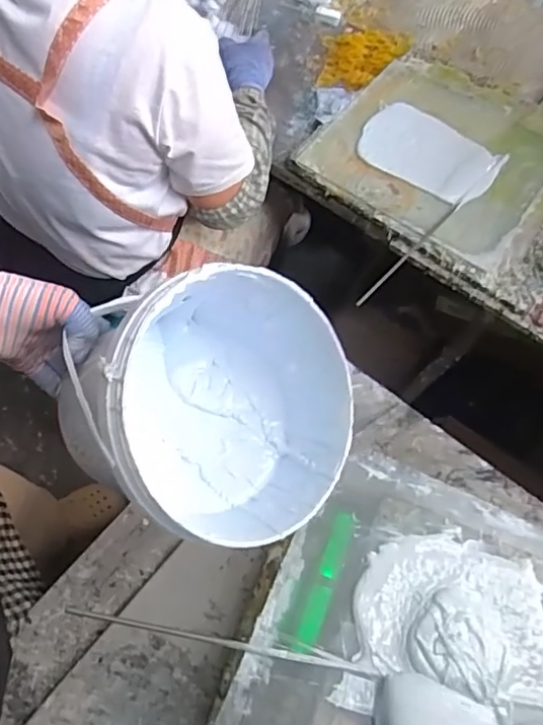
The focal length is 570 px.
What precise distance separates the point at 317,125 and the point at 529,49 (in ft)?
1.402

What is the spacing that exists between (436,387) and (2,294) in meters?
0.996

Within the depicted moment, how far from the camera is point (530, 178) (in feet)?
3.135

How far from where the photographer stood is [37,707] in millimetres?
574

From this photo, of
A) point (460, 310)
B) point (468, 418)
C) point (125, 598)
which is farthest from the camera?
point (468, 418)

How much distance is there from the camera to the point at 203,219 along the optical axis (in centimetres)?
76.2

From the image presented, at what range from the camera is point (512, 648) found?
54.3cm

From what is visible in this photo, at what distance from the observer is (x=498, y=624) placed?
55.1cm

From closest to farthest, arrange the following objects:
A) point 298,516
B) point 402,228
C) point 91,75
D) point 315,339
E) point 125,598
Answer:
point 298,516 → point 315,339 → point 91,75 → point 125,598 → point 402,228

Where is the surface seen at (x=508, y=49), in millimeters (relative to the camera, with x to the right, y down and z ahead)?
(411, -560, 1072)

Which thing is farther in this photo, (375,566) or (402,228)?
(402,228)

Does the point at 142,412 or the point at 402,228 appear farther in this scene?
the point at 402,228

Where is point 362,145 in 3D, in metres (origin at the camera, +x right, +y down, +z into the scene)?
(0.141, -0.358, 0.956)

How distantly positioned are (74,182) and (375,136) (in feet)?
1.792

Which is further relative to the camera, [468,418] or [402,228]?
[468,418]

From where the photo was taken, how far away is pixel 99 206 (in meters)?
0.653

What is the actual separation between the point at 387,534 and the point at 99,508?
850 mm

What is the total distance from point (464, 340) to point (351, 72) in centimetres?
52.2

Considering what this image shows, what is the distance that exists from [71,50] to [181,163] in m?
0.162

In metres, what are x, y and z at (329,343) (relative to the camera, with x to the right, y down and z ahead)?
(0.044, -0.017, 0.473)

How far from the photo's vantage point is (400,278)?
126.8cm

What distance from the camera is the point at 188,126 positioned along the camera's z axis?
60.0 cm

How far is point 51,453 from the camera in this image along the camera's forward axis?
1.350m
